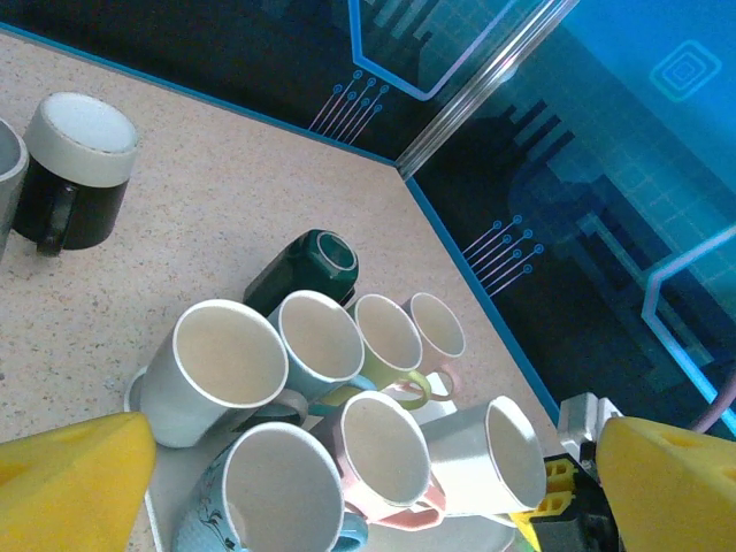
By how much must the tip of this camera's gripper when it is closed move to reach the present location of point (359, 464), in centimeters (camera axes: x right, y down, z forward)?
(-0.8, 10.6, 23.9)

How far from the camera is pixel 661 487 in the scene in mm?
74

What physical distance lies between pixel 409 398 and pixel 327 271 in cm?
16.7

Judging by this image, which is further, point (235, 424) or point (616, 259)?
point (616, 259)

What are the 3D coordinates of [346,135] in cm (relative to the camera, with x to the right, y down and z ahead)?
(-4.3, -28.2, 90.1)

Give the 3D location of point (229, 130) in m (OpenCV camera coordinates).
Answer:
(-0.202, -0.211, 0.650)

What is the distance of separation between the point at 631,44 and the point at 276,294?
73.9cm

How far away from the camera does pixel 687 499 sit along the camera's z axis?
68mm

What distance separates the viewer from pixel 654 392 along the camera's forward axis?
0.708m

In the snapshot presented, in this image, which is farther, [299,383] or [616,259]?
[616,259]

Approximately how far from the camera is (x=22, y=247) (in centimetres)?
35.2

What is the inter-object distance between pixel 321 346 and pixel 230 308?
0.098 m

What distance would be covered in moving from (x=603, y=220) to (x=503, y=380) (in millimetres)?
328

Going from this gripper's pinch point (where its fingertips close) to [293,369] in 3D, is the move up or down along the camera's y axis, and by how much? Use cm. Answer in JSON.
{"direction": "down", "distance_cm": 3.4}

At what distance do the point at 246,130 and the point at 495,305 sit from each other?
22.24 inches

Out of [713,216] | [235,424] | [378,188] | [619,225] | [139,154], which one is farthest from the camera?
[378,188]

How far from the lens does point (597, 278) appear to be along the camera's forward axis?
2.533 feet

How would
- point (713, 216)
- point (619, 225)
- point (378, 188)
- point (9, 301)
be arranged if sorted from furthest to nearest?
1. point (378, 188)
2. point (619, 225)
3. point (713, 216)
4. point (9, 301)

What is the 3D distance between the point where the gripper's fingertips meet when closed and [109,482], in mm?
50

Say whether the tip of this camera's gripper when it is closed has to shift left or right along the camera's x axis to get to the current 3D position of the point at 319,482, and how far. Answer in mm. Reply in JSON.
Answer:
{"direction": "left", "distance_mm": 33}

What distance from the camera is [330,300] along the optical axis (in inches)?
15.16

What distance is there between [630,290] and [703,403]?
194 mm

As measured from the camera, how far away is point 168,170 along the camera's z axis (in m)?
0.514

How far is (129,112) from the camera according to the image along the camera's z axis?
533mm

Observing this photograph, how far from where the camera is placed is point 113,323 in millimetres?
363

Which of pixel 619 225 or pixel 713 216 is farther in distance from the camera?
pixel 619 225

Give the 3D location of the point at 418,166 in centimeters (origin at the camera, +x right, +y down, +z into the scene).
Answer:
(11.4, -24.9, 102.1)
